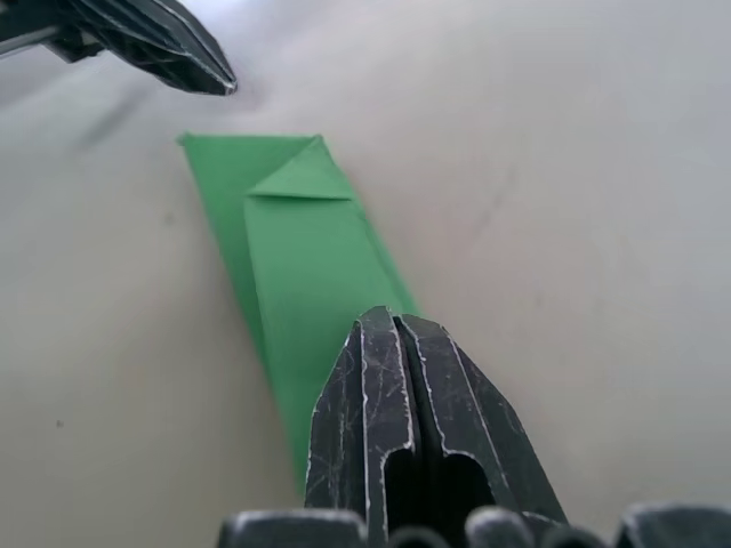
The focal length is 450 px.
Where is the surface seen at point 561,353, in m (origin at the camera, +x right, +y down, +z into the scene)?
(0.050, 0.022, 0.114)

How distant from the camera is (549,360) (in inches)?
4.46

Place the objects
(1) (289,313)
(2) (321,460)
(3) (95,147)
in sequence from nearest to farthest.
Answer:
(2) (321,460), (1) (289,313), (3) (95,147)

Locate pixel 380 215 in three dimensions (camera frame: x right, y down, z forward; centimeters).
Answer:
(0.5, -1.8, 15.0)

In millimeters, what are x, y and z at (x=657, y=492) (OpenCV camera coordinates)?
(62, 47, 93)

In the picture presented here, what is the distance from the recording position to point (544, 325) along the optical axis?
119mm

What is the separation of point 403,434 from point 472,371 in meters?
0.017

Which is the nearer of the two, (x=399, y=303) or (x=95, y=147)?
(x=399, y=303)

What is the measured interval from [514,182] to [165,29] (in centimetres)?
15.7

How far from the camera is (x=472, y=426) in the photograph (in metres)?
0.062

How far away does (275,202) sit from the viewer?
0.140m

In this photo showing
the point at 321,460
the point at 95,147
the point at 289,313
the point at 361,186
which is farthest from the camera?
the point at 95,147

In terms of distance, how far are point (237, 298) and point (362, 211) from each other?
4.9 cm

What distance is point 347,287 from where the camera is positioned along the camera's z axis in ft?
0.390

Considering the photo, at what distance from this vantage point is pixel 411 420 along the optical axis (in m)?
0.062

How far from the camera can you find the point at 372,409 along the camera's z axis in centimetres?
6.3

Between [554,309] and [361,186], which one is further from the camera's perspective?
[361,186]

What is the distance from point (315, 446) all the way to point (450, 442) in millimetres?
19

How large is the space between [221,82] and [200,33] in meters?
0.022

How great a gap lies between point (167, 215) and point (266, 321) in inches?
3.29

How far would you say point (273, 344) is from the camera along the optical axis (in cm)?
11.1

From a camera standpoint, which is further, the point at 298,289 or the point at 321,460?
the point at 298,289

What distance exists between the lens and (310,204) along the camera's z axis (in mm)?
138
